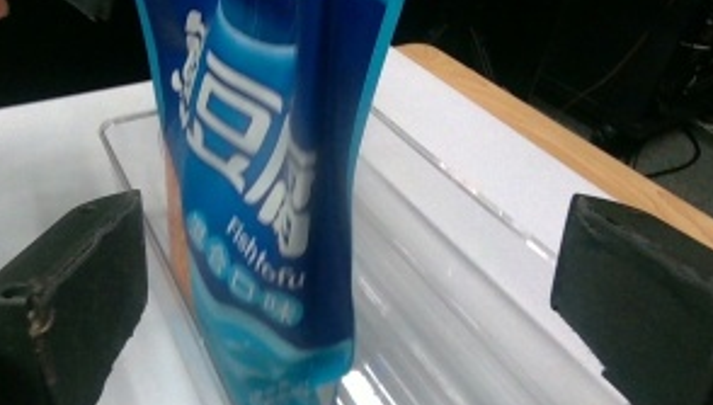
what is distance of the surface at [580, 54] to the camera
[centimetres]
Depth: 158.1 cm.
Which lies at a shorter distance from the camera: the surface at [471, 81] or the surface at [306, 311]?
Looks like the surface at [306, 311].
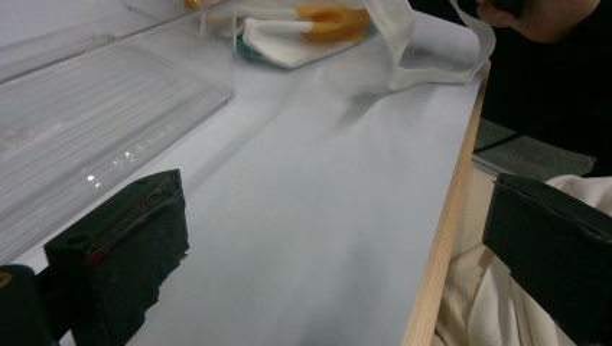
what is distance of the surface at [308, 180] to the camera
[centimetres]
Depth: 20.9 cm.
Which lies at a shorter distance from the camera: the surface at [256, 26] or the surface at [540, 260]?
Looks like the surface at [540, 260].
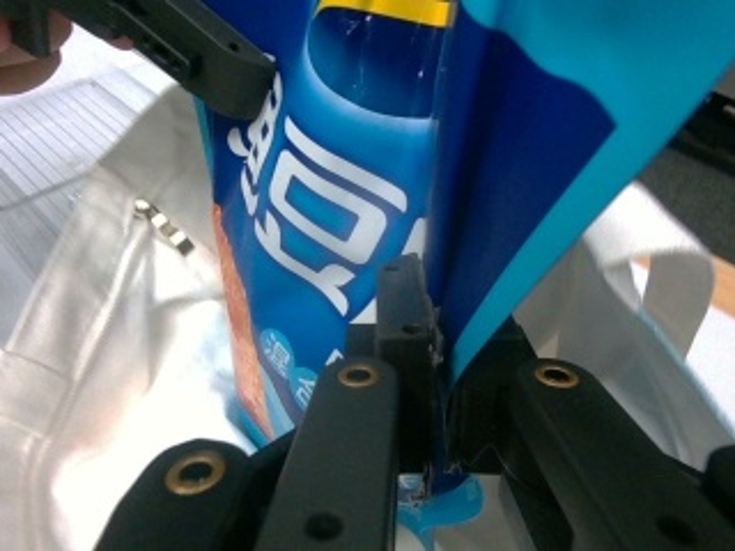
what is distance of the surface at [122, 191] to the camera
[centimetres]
Depth: 26.4 cm.
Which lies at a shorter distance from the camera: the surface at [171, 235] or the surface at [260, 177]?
Looks like the surface at [260, 177].
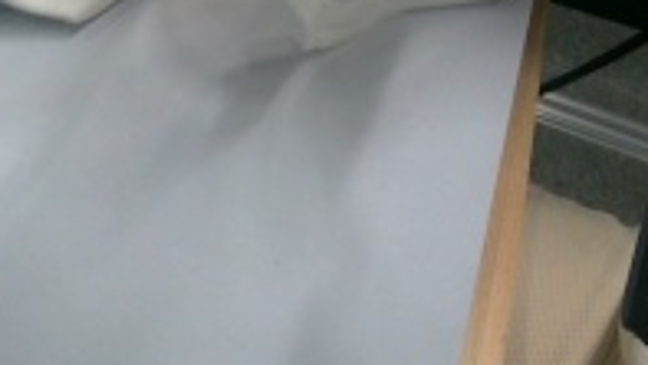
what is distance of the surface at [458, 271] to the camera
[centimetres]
Depth: 23.4 cm.
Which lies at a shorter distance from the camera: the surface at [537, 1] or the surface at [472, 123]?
Looks like the surface at [472, 123].
